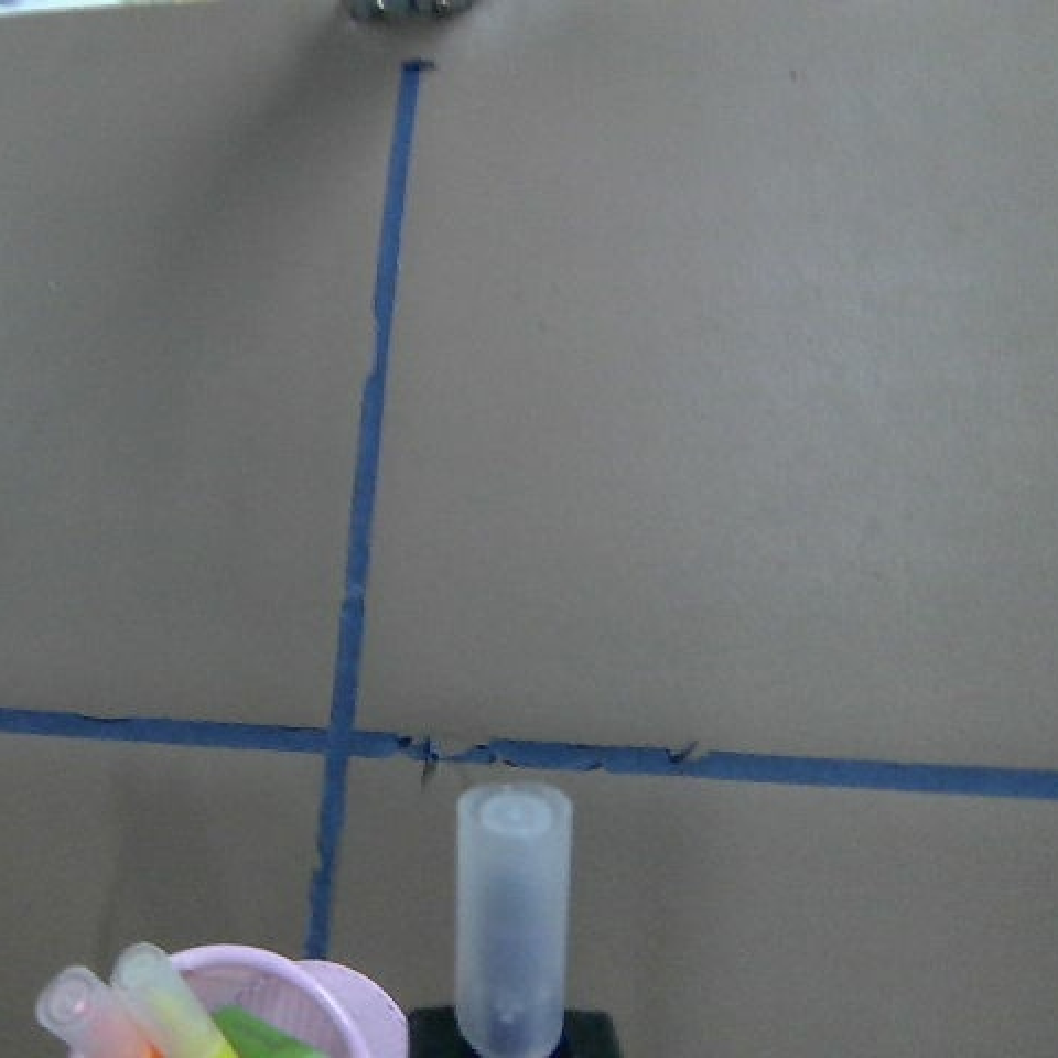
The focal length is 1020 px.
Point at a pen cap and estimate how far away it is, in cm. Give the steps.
Location: (514, 825)
Opposite edges: (456, 918), (564, 922)
Size in pixels = sqrt((564 - 456)^2 + (922 - 918)^2) = 108 px
Actual size: about 1.6 cm
Depth = focal length * actual size / size in pixels = 1020 * 1.6 / 108 = 15.1 cm
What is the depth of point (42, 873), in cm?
39.3
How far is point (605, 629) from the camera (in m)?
0.40
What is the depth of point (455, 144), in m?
0.50
